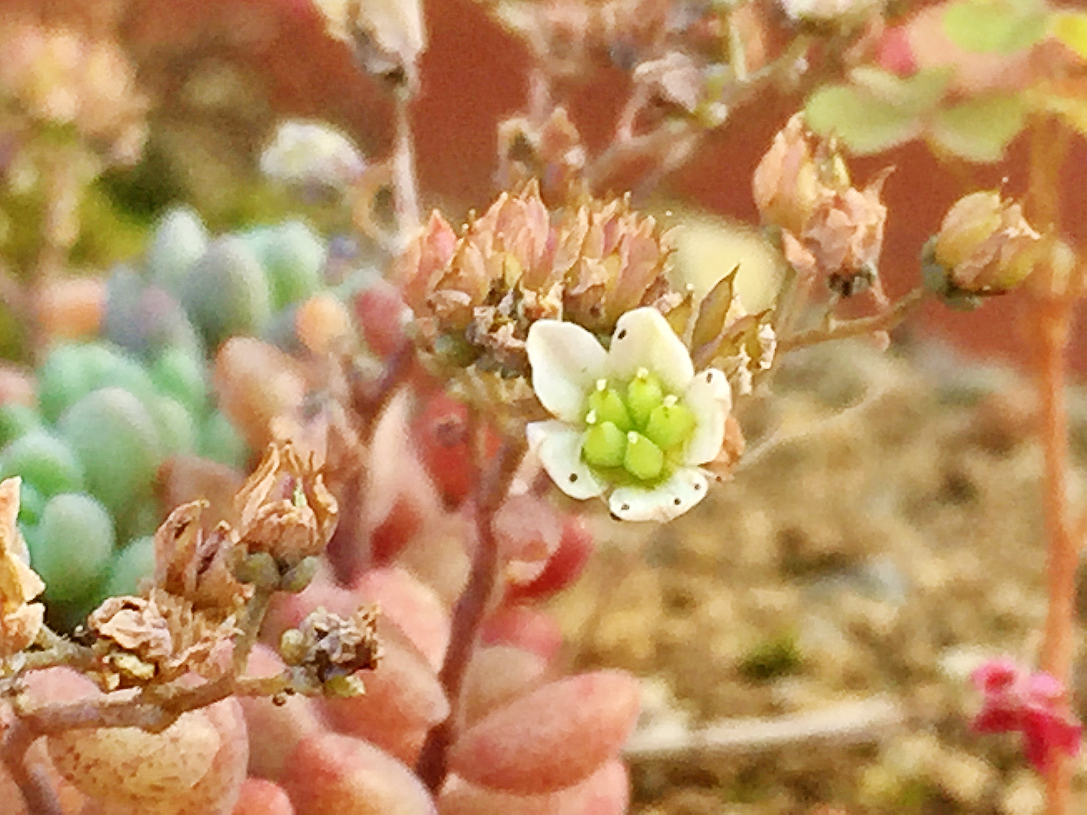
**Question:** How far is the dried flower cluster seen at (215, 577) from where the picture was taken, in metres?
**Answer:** approx. 0.090 m

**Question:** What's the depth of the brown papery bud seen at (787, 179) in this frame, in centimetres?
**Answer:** approx. 10.3 cm

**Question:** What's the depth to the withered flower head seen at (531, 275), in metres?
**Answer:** approx. 0.096 m

